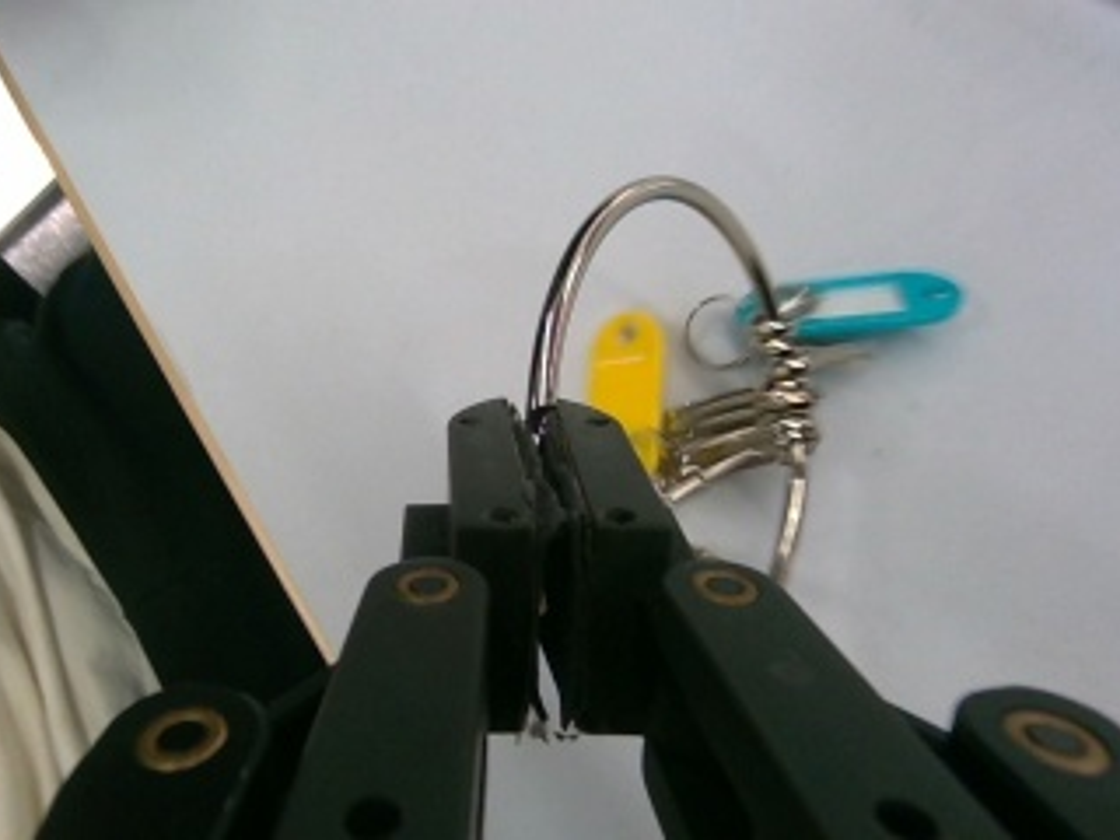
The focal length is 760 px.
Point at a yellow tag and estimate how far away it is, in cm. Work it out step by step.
Position in the image: (628, 369)
Edge pixels: (586, 386), (662, 393)
Span in pixels = √((662 - 586)² + (393 - 386)²) = 76 px
Physical span ≈ 1.9 cm
Distance = focal length · physical span / span in pixels = 760 · 1.9 / 76 = 19.0 cm
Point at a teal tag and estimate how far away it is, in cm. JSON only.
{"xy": [859, 302], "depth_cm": 18.5}
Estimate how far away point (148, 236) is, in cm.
26.7
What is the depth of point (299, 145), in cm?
25.4
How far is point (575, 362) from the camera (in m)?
0.206
